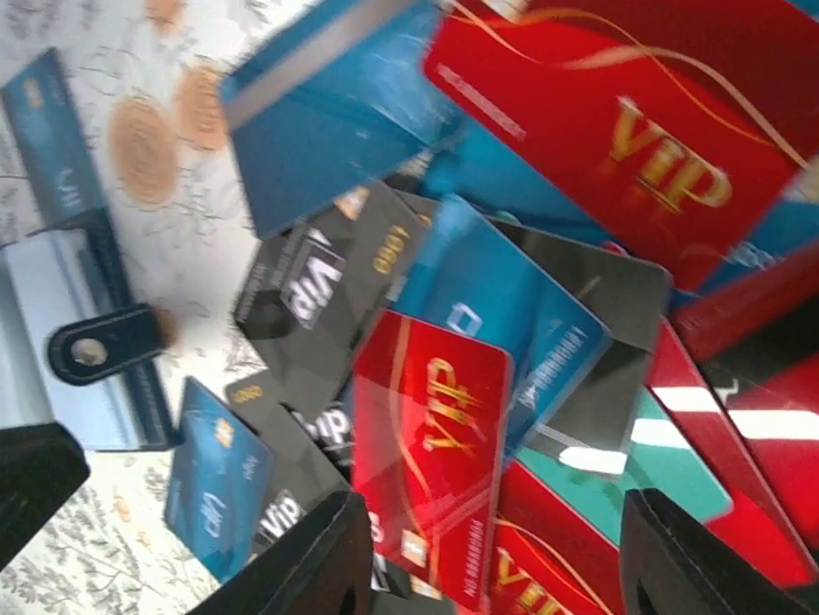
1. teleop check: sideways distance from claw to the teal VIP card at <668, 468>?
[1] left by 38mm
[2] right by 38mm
2
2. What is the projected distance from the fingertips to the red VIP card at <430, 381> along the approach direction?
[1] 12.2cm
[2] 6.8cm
2
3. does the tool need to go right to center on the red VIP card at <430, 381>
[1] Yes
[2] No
2
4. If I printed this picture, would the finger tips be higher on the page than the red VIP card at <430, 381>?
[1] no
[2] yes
1
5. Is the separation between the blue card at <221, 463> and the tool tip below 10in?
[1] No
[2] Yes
2
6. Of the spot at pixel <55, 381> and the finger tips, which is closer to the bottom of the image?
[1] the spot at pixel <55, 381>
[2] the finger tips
2
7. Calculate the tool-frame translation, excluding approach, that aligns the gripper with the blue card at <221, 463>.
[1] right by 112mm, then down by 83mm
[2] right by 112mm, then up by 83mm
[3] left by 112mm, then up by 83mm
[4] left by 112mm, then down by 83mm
4
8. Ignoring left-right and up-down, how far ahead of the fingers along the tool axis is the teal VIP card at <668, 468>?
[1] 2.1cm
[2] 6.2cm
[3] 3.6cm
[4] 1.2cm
3
